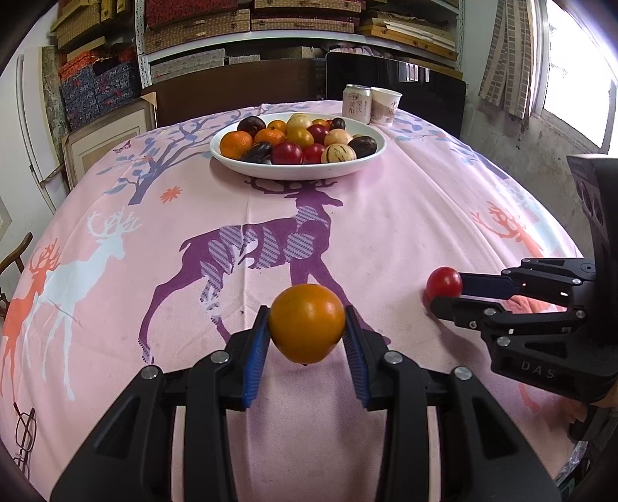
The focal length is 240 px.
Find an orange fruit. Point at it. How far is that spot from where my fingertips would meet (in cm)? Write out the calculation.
Where the fingertips would meet: pixel (304, 316), depth ~ 13.1 cm
Orange fruit: pixel (308, 314), depth ~ 10.0 cm
Ahead = object depth - fingertip depth = 10.0 - 13.1 = -3.1 cm
Right of the fingertips ~ 0.1 cm
Down from the fingertips ~ -0.9 cm
Straight-line distance = sqrt(ahead**2 + right**2 + down**2) = sqrt((-3.1)**2 + 0.1**2 + (-0.9)**2) = 3.2 cm
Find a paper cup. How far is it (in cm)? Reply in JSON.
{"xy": [385, 100], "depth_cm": 41.5}
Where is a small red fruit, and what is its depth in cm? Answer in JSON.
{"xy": [286, 154], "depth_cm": 24.9}
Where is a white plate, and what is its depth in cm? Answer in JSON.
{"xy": [305, 171], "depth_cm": 23.7}
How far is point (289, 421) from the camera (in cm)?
10.8
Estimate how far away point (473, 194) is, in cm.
26.6
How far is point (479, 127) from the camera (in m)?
1.107
